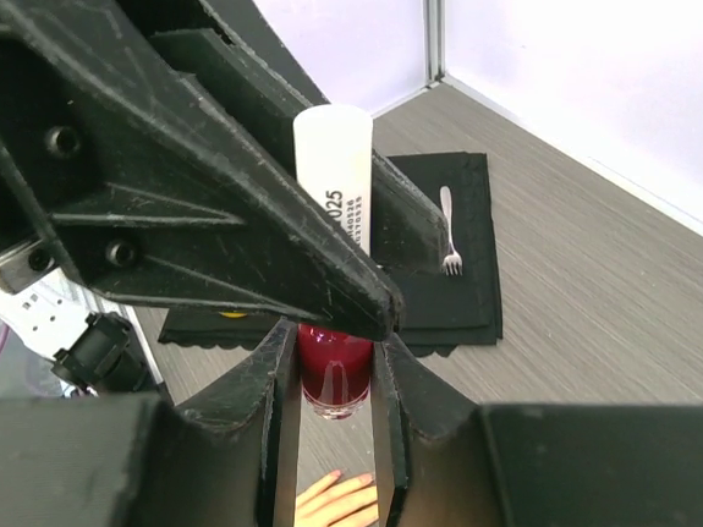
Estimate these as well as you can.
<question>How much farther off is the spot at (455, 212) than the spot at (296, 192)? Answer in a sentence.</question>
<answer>The spot at (455, 212) is more remote from the camera than the spot at (296, 192) by 63.2 cm.</answer>
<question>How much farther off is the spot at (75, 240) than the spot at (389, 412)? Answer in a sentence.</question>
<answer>The spot at (75, 240) is more remote from the camera than the spot at (389, 412) by 2.1 cm.</answer>
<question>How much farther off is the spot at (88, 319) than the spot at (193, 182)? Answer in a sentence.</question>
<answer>The spot at (88, 319) is more remote from the camera than the spot at (193, 182) by 42.9 cm.</answer>
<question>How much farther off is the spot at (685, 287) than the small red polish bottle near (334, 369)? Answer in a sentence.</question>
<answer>The spot at (685, 287) is more remote from the camera than the small red polish bottle near (334, 369) by 47.4 cm.</answer>
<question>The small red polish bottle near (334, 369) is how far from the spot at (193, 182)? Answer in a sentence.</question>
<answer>The vector from the spot at (193, 182) to the small red polish bottle near (334, 369) has a length of 5.9 cm.</answer>
